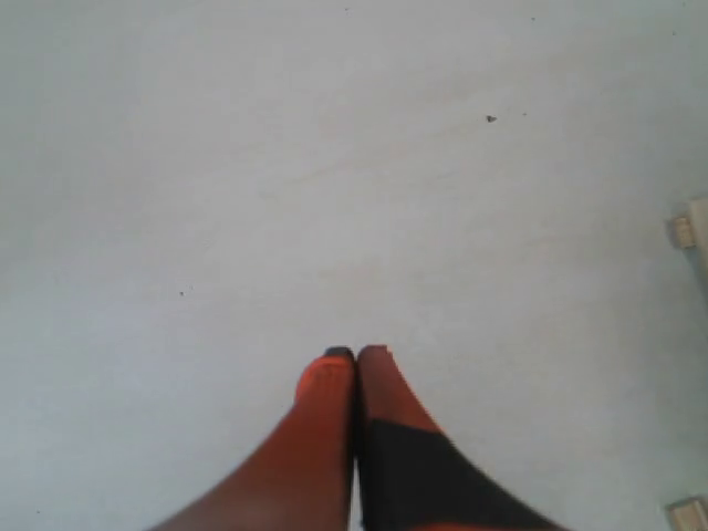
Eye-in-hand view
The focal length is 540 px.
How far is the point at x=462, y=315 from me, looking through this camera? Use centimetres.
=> 32.5
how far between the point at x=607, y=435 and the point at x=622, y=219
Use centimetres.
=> 12.6
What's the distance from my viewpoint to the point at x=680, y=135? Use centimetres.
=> 33.8
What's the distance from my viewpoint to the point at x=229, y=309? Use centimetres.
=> 32.9
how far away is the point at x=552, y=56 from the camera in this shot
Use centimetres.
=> 34.8
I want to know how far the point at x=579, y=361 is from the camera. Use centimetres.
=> 32.0
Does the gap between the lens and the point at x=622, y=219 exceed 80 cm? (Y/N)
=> N
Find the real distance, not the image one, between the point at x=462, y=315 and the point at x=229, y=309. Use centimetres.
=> 14.0
